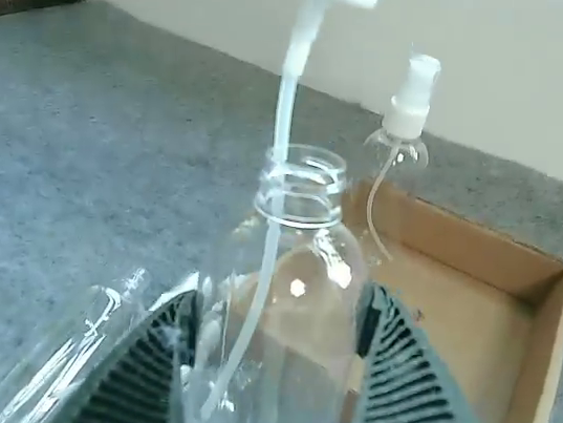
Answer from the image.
How far does the spot at pixel (x=432, y=119) lie from the point of view of this shot (cm)? Format: JSON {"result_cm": 47.7}
Depth estimate for the spot at pixel (x=144, y=132), please. In cm, please. Format: JSON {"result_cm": 43.2}
Camera distance of the spot at pixel (x=178, y=32) (cm)? Format: JSON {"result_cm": 62.5}
Could you estimate how far the spot at pixel (x=152, y=172) is from the camera (cm)? Format: JSON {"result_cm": 38.6}
Is distance camera to the spot at pixel (x=463, y=157) smaller than 18 centimeters? Format: JSON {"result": false}
i need the depth for the spot at pixel (x=515, y=157)
In cm, please. Format: JSON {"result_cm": 44.8}
